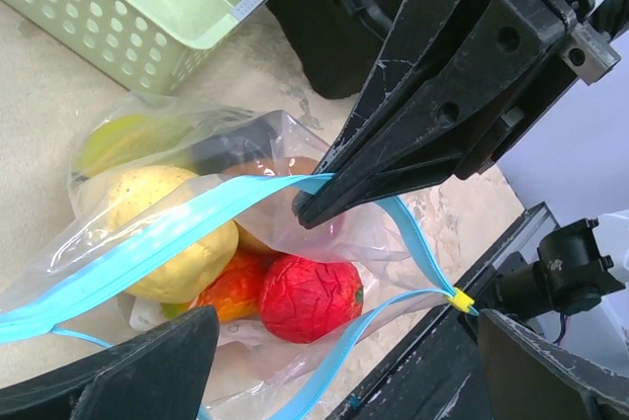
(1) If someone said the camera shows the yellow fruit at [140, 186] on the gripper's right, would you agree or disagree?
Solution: disagree
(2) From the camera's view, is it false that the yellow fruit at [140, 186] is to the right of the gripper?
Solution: yes
